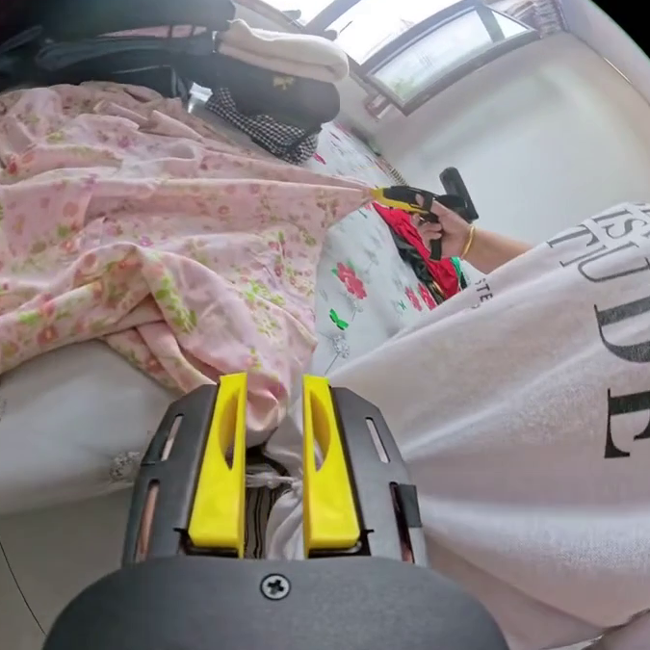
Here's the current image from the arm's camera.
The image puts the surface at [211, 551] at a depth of 4.7 cm.
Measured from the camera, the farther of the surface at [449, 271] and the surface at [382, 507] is the surface at [449, 271].
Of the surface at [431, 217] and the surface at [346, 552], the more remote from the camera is the surface at [431, 217].
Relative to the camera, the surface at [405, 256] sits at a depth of 98.2 cm.
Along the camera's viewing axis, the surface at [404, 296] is 77.0 cm out.
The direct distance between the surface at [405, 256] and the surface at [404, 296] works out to 28.0 cm.
